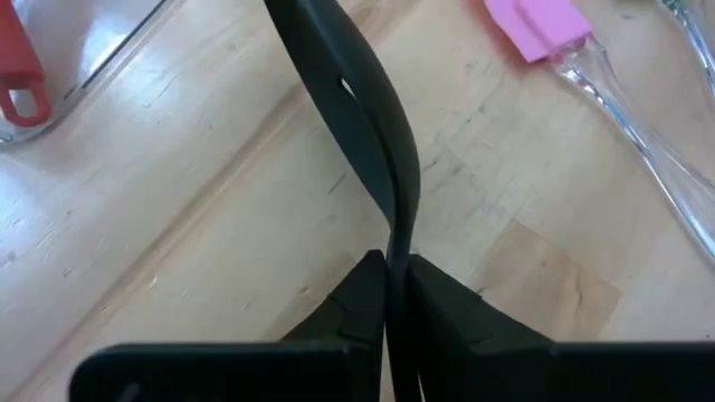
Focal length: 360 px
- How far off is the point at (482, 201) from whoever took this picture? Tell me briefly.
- Somewhere near 5.2 in.
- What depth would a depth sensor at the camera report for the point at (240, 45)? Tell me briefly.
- Its depth is about 6.2 in.
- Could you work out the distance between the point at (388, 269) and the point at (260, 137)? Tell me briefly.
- It comes to 3.1 in.
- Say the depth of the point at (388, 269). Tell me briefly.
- That's 3.9 in.
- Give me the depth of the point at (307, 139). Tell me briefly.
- 5.6 in, roughly.
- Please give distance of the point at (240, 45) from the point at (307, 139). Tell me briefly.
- Close to 2.2 in.
